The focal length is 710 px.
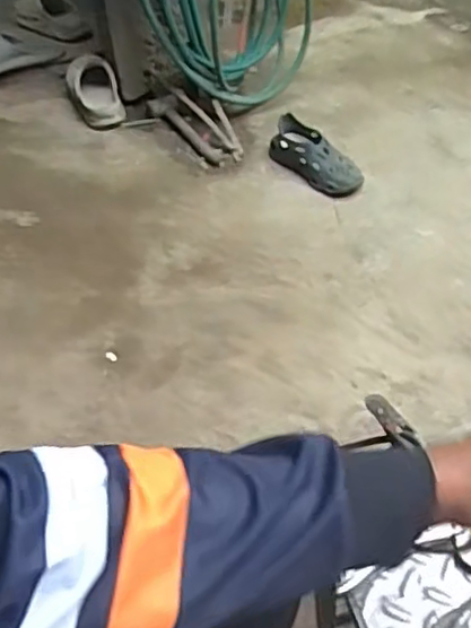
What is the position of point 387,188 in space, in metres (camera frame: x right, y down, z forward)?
(0.342, -0.282, 1.548)

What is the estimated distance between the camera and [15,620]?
0.317 m

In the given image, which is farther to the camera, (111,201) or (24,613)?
(111,201)

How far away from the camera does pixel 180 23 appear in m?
1.783

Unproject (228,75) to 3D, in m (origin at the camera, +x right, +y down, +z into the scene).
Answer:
(-0.020, -0.661, 1.921)

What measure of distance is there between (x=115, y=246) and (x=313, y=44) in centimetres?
115.6

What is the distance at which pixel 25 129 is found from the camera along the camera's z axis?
177.1 cm

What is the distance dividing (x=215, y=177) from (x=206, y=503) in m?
1.365

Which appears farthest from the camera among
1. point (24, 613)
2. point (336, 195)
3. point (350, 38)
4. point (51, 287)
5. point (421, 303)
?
point (350, 38)

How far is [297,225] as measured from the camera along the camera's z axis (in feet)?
4.819

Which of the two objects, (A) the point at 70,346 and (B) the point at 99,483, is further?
(A) the point at 70,346

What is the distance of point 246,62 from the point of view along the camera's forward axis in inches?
75.22

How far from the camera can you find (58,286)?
1.408 meters

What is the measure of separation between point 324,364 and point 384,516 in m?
0.861

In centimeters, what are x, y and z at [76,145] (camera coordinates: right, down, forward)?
(-37.7, -40.3, 170.2)

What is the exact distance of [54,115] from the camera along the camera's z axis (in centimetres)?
180.0

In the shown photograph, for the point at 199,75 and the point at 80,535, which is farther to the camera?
the point at 199,75

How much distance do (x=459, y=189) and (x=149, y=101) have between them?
82.8 cm

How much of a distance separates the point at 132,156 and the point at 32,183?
23.3cm

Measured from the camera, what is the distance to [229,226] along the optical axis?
1475 mm

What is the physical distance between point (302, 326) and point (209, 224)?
356 millimetres

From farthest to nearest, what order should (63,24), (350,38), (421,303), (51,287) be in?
(350,38) > (63,24) > (51,287) > (421,303)

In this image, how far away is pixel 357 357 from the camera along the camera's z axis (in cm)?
121.3
